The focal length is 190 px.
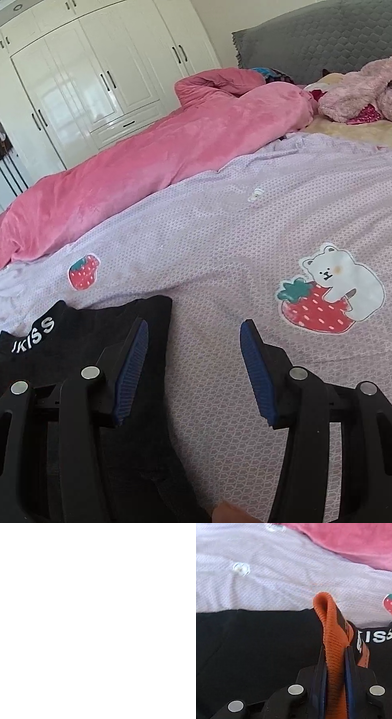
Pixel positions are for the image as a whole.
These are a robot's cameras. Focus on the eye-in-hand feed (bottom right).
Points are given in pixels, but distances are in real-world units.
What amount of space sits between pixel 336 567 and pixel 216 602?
0.26m

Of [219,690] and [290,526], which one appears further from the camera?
[290,526]

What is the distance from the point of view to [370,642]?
275mm

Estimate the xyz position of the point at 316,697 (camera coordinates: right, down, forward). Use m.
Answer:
(0.008, 0.032, 0.077)

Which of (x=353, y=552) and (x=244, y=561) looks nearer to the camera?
(x=244, y=561)

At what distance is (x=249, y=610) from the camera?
0.881 feet

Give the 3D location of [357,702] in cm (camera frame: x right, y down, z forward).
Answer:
(2.4, 3.3, 6.9)

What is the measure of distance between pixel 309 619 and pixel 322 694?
20.0 cm

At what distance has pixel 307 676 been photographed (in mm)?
91

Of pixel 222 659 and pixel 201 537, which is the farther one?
pixel 201 537

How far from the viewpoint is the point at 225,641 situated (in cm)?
23.1

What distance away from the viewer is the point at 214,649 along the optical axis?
22.1 cm

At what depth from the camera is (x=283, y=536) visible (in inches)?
17.53

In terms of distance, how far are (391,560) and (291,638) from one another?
1.086 feet

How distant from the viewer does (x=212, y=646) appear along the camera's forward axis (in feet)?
0.73

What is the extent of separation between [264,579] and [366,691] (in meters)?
0.29

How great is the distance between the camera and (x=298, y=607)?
0.31 metres
